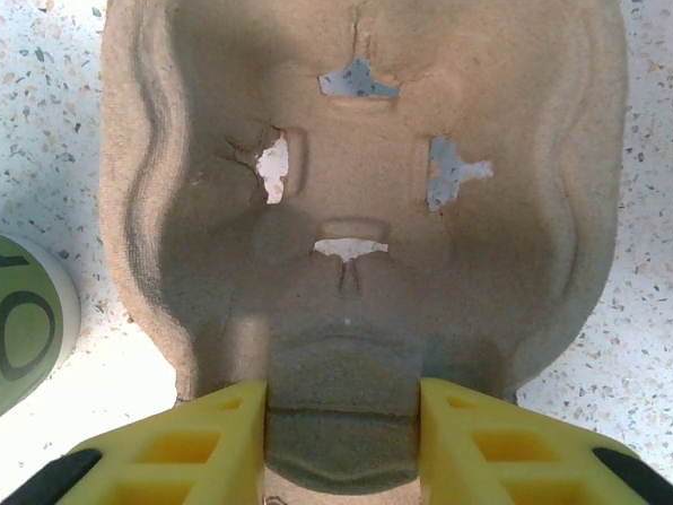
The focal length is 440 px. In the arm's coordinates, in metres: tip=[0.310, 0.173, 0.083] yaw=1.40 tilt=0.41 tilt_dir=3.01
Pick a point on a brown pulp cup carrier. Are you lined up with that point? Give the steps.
Brown pulp cup carrier: at (500, 55)
Where the gripper would land: (342, 402)
Offset right in the image ≈ 0.039 m
Offset up in the image ≈ 0.077 m
Image right, in the arm's axes = (cos(yaw), sin(yaw)) = (cos(1.40), sin(1.40)) = (0.170, 0.985)
Image up, in the arm's axes = (-sin(yaw), cos(yaw)) = (-0.985, 0.170)
Move = offset right * image right + offset up * image up = 0.039 * (0.170, 0.985) + 0.077 * (-0.985, 0.170) = (-0.069, 0.052) m
Goal = tip + move = (0.310, 0.173) + (-0.069, 0.052) = (0.241, 0.225) m
Distance to move = sqrt((-0.069)^2 + 0.052^2) = 0.086 m
Lined up (within 0.02 m)? 0.086 >= 0.02, so no
